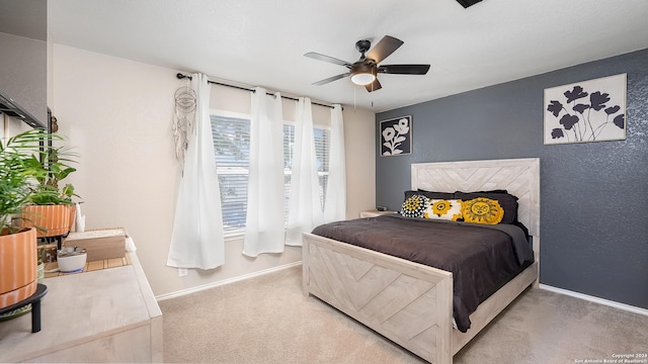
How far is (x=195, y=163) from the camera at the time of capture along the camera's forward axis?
2.88 metres

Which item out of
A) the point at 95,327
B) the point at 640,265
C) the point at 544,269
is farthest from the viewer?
the point at 544,269

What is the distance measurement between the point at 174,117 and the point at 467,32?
9.36 ft

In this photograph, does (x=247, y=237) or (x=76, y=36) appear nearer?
(x=76, y=36)

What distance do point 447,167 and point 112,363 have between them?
3.84 m

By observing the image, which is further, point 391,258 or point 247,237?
point 247,237

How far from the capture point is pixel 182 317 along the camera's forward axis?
241 cm

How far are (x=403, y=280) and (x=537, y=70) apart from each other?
275cm

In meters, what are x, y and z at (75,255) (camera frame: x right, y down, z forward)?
(-1.27, 0.37, 1.37)

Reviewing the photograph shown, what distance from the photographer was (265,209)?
3.39 m

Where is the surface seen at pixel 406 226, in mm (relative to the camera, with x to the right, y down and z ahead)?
(869, 474, 2826)

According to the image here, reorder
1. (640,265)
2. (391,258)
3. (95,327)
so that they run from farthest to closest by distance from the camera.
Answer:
(640,265) > (391,258) > (95,327)

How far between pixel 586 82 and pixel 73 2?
437 cm

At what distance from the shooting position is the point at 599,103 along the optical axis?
262 centimetres

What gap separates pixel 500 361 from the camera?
6.03ft

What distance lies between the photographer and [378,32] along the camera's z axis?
212cm

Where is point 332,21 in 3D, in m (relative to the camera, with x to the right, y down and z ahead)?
(0.06, -1.18, 1.97)

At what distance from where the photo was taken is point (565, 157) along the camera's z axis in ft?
9.27

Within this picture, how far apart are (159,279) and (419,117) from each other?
3982 millimetres

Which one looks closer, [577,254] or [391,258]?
[391,258]

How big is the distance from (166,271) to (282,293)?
124 centimetres

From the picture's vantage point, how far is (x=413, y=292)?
6.06 ft

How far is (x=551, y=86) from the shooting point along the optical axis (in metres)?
2.91
